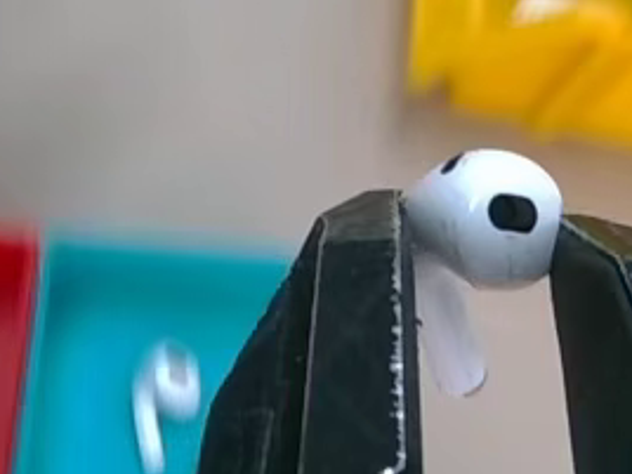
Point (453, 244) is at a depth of 3.6 in.
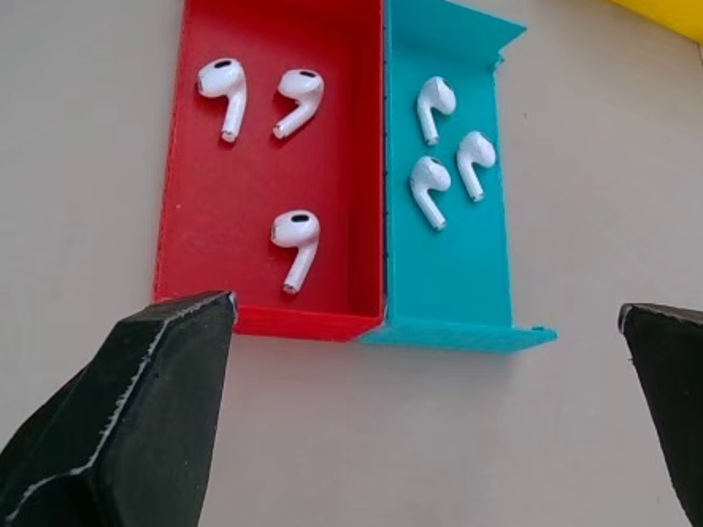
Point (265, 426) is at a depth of 8.5 in.
